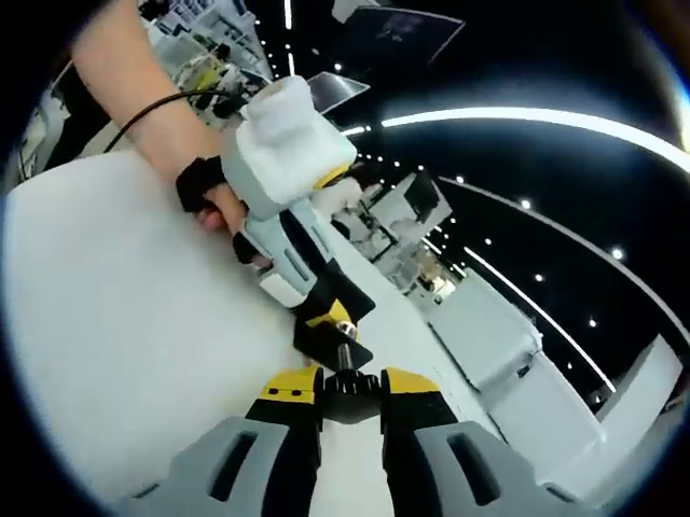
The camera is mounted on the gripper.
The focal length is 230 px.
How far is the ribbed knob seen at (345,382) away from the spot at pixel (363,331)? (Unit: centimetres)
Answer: roughly 19.9 cm
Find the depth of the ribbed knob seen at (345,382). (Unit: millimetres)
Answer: Around 101 mm.
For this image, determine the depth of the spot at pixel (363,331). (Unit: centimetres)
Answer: Roughly 29.6 cm from the viewpoint.
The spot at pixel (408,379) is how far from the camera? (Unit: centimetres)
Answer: It's 9.1 cm away.
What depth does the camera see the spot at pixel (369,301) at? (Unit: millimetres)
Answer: Roughly 198 mm.
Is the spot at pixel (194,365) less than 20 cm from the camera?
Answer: yes
